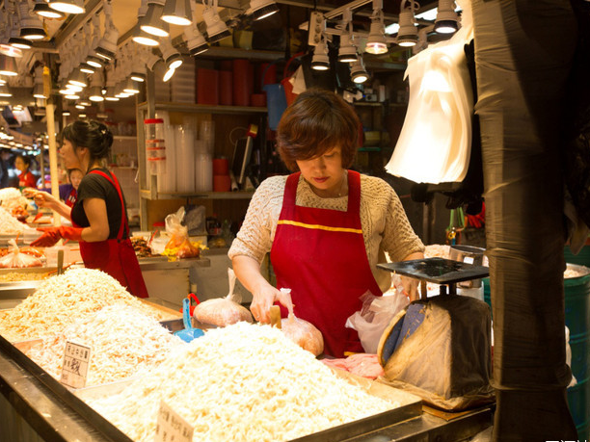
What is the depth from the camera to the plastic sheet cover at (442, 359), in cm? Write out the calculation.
Opposite edges: (377, 352), (491, 352)
Actual size parallel to the image plane ≈ 27.1 cm
Size in pixels = 491 − 377 = 114 px
Focal length ≈ 550 px
Distance from the camera = focal length × actual size / size in pixels = 550 × 27.1 / 114 = 130.7 cm
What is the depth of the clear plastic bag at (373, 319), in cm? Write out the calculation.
Opposite edges: (400, 277), (359, 340)
Actual size parallel to the image plane ≈ 23.5 cm
Size in pixels = √((400 − 359)² + (340 − 277)²) = 75 px
Distance from the camera = focal length × actual size / size in pixels = 550 × 23.5 / 75 = 172.3 cm
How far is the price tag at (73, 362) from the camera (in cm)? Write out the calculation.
Opposite edges: (78, 343), (71, 388)
Actual size parallel to the image plane ≈ 12.1 cm
Size in pixels = √((78 − 71)² + (388 − 343)²) = 46 px
Distance from the camera = focal length × actual size / size in pixels = 550 × 12.1 / 46 = 144.7 cm
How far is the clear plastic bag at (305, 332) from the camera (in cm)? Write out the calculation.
Opposite edges: (281, 319), (323, 351)
Actual size parallel to the image plane ≈ 16.3 cm
Size in pixels = √((323 − 281)² + (351 − 319)²) = 53 px
Distance from the camera = focal length × actual size / size in pixels = 550 × 16.3 / 53 = 169.2 cm
